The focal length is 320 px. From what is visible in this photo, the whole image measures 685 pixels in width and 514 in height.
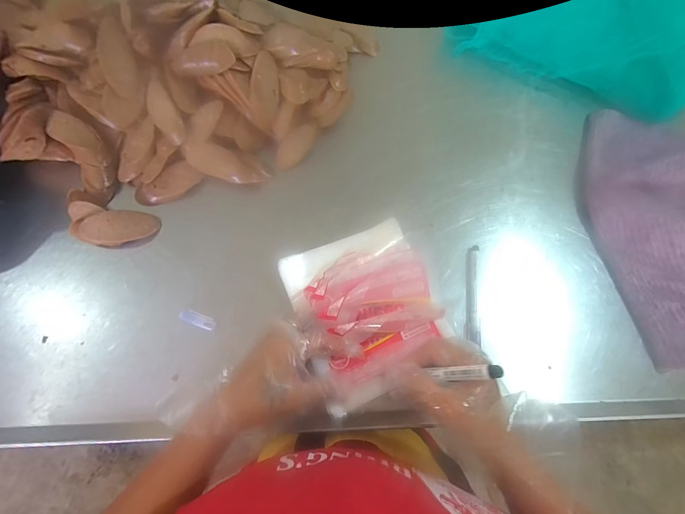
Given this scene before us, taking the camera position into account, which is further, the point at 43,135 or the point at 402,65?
the point at 402,65

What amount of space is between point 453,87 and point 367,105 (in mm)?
145

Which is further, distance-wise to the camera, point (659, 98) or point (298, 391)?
point (659, 98)

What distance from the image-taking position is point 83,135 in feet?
1.439

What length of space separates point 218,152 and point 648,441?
5.471 feet

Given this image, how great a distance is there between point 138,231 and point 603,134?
678 mm

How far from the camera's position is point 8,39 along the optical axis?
45.8cm

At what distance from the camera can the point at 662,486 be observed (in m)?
1.111

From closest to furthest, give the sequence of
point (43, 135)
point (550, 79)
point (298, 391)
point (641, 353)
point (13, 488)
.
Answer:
1. point (298, 391)
2. point (641, 353)
3. point (43, 135)
4. point (550, 79)
5. point (13, 488)

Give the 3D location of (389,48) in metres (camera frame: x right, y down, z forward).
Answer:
(0.081, -0.361, 0.546)

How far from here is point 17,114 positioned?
1.352 ft

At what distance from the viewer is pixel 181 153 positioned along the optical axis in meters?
0.434

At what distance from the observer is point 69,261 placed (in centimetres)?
40.7

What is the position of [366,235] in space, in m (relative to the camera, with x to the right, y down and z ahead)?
(0.030, -0.026, 0.390)

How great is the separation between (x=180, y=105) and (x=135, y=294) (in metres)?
0.253

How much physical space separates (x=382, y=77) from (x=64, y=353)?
59.2cm

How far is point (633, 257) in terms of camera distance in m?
0.408

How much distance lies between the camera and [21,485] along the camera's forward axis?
1.040 m

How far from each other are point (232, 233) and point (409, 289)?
0.246 meters

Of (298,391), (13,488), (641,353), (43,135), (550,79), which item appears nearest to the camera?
(298,391)

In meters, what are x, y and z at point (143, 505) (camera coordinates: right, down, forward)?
(-0.151, 0.188, 0.238)

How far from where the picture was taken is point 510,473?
234 mm

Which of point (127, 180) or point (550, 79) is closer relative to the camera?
point (127, 180)
